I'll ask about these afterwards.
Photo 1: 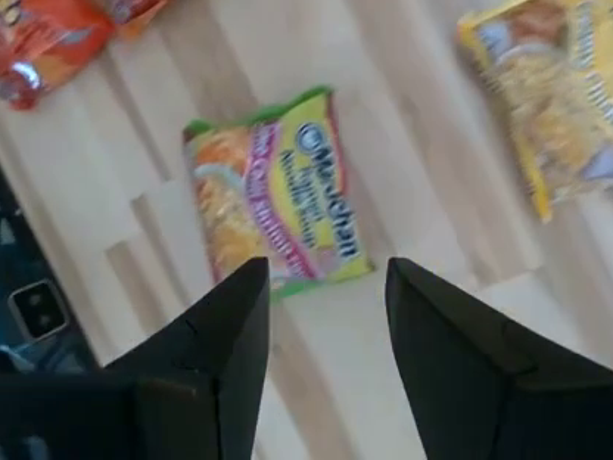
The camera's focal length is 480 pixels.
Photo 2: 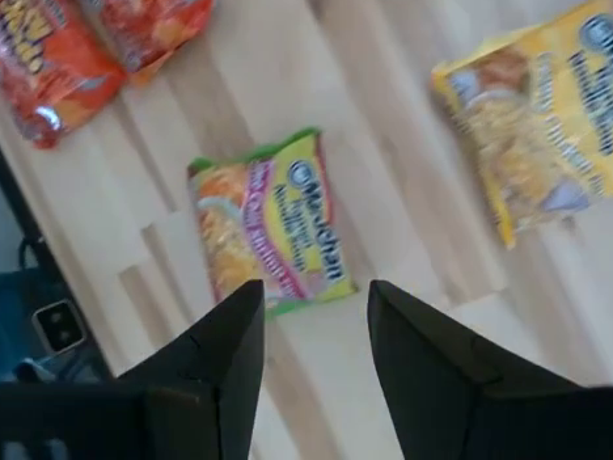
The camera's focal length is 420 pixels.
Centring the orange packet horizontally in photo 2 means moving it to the right.
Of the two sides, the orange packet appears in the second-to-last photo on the left.
